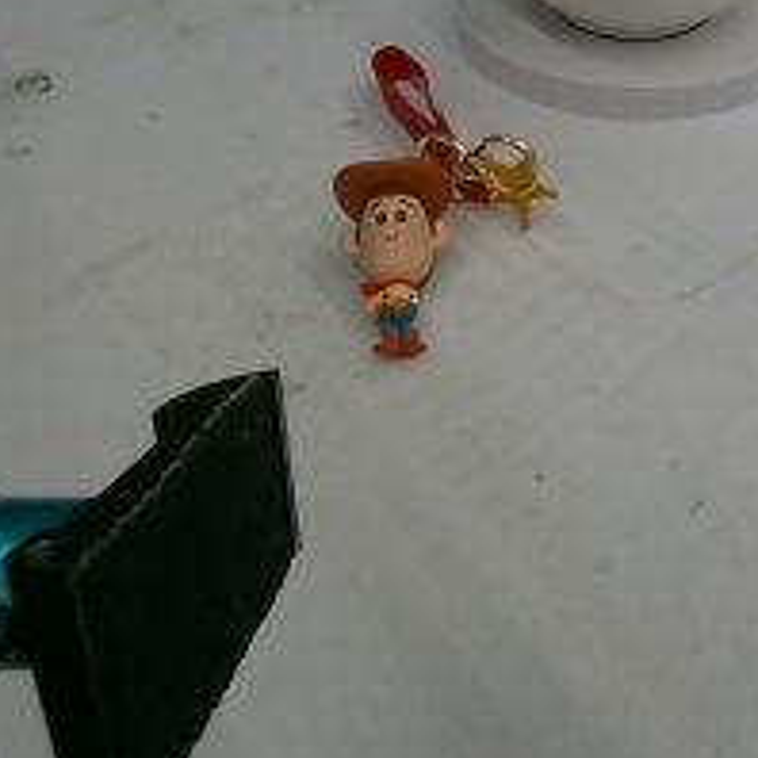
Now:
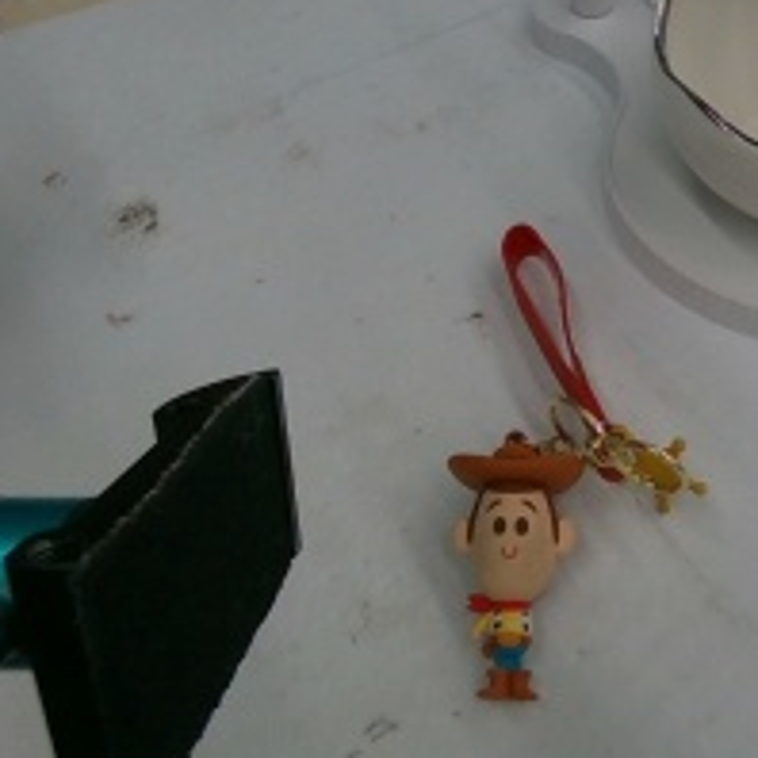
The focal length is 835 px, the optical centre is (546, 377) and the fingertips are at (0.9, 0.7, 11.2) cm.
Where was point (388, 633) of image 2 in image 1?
[290, 330]
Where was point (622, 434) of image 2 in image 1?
[482, 156]
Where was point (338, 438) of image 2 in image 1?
[236, 210]
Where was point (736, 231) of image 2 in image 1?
[577, 44]
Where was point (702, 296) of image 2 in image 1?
[548, 86]
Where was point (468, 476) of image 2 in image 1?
[351, 194]
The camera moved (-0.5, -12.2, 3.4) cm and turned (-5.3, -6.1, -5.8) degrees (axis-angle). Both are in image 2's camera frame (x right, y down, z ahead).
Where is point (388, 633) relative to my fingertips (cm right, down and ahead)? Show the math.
Match in image 1: (290, 330)
Lens distortion: small
With the camera's turn undone = (290, 330) rotated by (5.3, 6.1, 5.8) degrees = (392, 233)
Parallax in y = 233 − 633 = -400 px
Pixels from centre = 233 − 377 = -144 px
Depth = (focal length × move down − pixels from centre × move ahead) ÷ parallax = (835 × (-12.2) − (-144) × 3.4) ÷ (-400) = (-10187 − (-489.6)) ÷ (-400) = -9697.4 ÷ (-400) = 24.2 cm
Right of the camera = (x − centre x) × depth ÷ focal length = (388 − 546) × 24.2 ÷ 835 = -4.6 cm
Down from the camera = (y − centre y) × depth ÷ focal length = (633 − 377) × 24.2 ÷ 835 = 7.4 cm
From the fingertips = (right, down, depth) − fingertips = (-4.6, 7.4, 24.2) − (0.9, 0.7, 11.2) = (-5.5, 6.7, 13.0) cm
Would closing now pinch that exact spot? no
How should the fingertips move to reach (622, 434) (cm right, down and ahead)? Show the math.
Match in image 1: (482, 156)
Lens distortion: small
With the camera's turn undone = (482, 156) rotated by (5.3, 6.1, 5.8) degrees = (598, 70)
Parallax in y = 70 − 434 = -364 px
Pixels from centre = 70 − 377 = -307 px
Depth = (focal length × move down − pixels from centre × move ahead) ÷ parallax = (835 × (-12.2) − (-307) × 3.4) ÷ (-364) = (-10187 − (-1043.8)) ÷ (-364) = -9143.2 ÷ (-364) = 25.1 cm
Right of the camera = (x − centre x) × depth ÷ focal length = (622 − 546) × 25.1 ÷ 835 = 2.3 cm
Down from the camera = (y − centre y) × depth ÷ focal length = (434 − 377) × 25.1 ÷ 835 = 1.7 cm
From the fingertips = (right, down, depth) − fingertips = (2.3, 1.7, 25.1) − (0.9, 0.7, 11.2) = (1.4, 1.0, 13.9) cm
Would closing now pinch that exact spot? no
